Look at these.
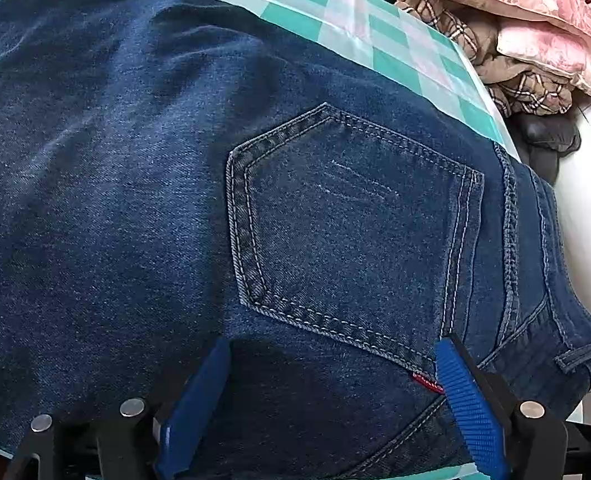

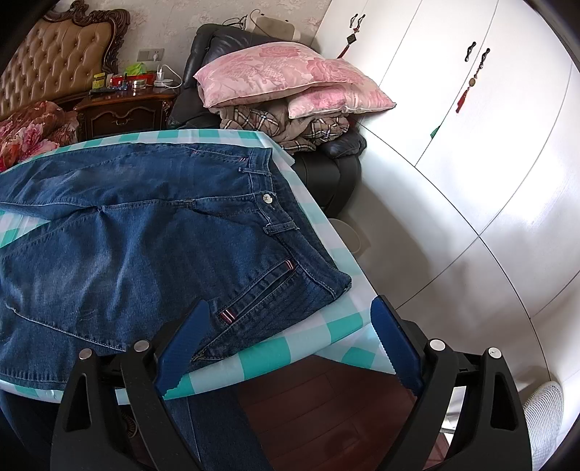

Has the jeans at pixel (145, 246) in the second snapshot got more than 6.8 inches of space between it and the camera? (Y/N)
Y
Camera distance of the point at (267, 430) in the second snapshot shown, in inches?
Roughly 23.1 inches from the viewpoint.
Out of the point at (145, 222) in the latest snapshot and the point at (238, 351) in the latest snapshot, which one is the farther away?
It would be the point at (145, 222) in the latest snapshot.
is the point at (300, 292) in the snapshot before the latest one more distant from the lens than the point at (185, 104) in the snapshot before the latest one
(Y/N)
N
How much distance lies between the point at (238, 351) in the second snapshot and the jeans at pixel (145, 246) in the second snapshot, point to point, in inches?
It's about 6.4 inches.
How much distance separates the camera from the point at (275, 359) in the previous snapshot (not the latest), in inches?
Estimated at 4.4 inches.
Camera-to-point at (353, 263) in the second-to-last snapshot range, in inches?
Around 5.3 inches.
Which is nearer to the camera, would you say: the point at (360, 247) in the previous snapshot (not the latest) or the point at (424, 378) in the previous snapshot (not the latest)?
Going with the point at (424, 378) in the previous snapshot (not the latest).
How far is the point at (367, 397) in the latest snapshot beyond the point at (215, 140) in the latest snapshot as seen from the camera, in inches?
About 10.6 inches.
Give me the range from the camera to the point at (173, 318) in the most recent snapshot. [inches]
Approximately 7.7 inches.
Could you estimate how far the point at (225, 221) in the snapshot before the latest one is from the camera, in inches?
Approximately 5.1 inches.
